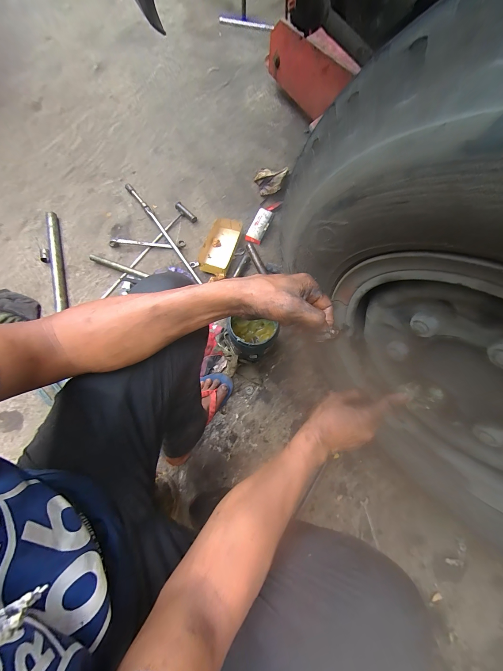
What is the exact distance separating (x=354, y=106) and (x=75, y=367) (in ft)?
1.30

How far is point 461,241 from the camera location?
0.20m

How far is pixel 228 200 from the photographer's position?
37.17 inches

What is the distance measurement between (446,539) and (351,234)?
79.4 centimetres

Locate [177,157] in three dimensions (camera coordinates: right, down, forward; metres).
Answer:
(-0.292, -0.698, 0.977)

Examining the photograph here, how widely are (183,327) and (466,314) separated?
1.115 feet

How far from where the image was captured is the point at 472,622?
0.58 meters

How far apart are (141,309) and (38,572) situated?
243 millimetres

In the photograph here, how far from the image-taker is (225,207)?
3.068 feet

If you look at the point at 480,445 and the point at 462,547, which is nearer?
the point at 480,445

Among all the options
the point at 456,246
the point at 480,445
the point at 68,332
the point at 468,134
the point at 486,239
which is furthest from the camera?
the point at 480,445

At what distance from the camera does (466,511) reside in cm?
42.9

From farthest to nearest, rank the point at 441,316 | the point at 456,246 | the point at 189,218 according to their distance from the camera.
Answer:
the point at 189,218 > the point at 441,316 > the point at 456,246

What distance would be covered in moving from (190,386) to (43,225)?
872 mm

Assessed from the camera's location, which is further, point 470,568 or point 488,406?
point 470,568

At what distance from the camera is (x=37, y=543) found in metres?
0.20

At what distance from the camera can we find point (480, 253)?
199 mm

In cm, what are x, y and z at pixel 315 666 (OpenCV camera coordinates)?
(6.5, 33.8, 25.5)

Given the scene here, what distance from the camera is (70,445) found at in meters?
0.35

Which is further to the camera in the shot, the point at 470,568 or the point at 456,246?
the point at 470,568

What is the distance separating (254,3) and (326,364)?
185.6 cm

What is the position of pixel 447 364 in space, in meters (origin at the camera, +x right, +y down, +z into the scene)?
(0.286, 0.042, 0.364)

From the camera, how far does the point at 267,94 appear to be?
112.8 centimetres
